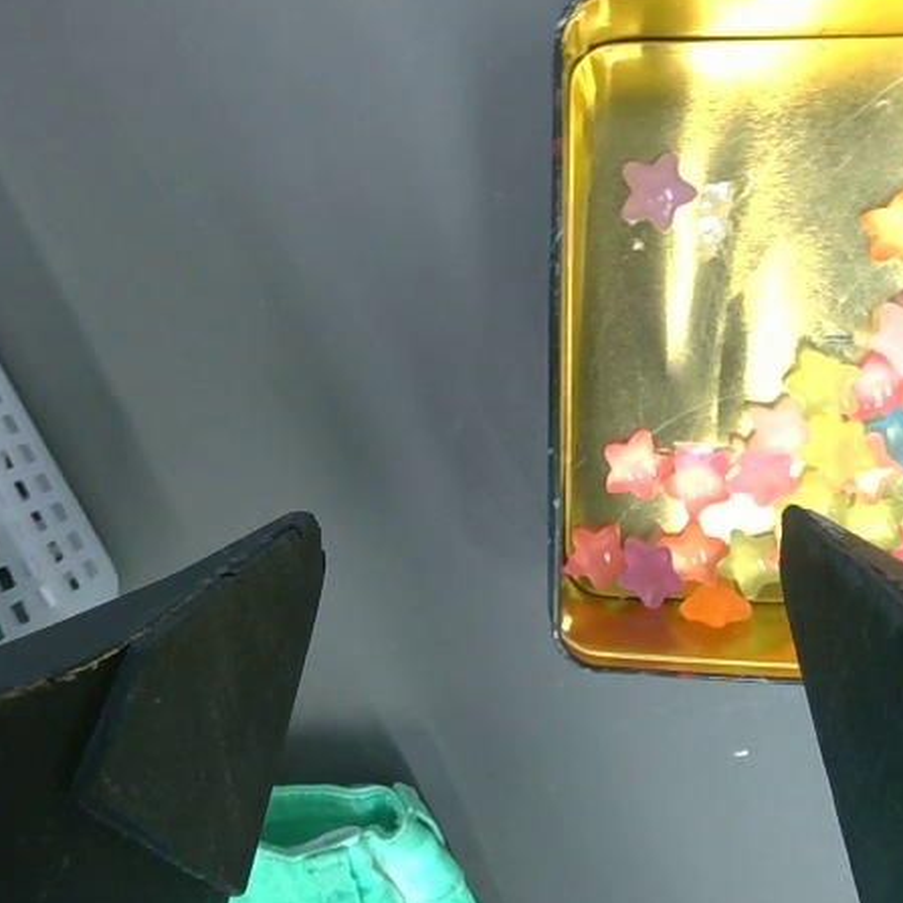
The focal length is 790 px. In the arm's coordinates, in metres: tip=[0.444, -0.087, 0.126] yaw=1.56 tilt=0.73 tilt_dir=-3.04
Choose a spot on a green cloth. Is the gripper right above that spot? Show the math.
Green cloth: pixel (344, 851)
Spot straight below the gripper: (582, 447)
Offset right in the picture ≈ -0.070 m
Offset up in the picture ≈ -0.119 m
Picture right, in the arm's axes = (cos(yaw), sin(yaw)) = (cos(1.56), sin(1.56)) = (0.011, 1.000)
Picture up, in the arm's axes = (-sin(yaw), cos(yaw)) = (-1.000, 0.011)
Move = offset right * picture right + offset up * picture up = -0.070 * (0.011, 1.000) + (-0.119) * (-1.000, 0.011) = (0.118, -0.071) m
Target = tip + move = (0.444, -0.087) + (0.118, -0.071) = (0.562, -0.158) m
Length of the move = sqrt(0.118^2 + (-0.071)^2) = 0.138 m
Lined up (within 0.02 m)? 0.138 >= 0.02, so no
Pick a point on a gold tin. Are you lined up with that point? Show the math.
Gold tin: pixel (794, 89)
Spot straight below the gripper: (582, 447)
Offset right in the picture ≈ 0.060 m
Offset up in the picture ≈ 0.103 m
Picture right, in the arm's axes = (cos(yaw), sin(yaw)) = (cos(1.56), sin(1.56)) = (0.011, 1.000)
Picture up, in the arm's axes = (-sin(yaw), cos(yaw)) = (-1.000, 0.011)
Move = offset right * picture right + offset up * picture up = 0.060 * (0.011, 1.000) + 0.103 * (-1.000, 0.011) = (-0.102, 0.061) m
Target = tip + move = (0.444, -0.087) + (-0.102, 0.061) = (0.342, -0.026) m
Length of the move = sqrt((-0.102)^2 + 0.061^2) = 0.119 m
Lined up (within 0.02 m)? 0.119 >= 0.02, so no
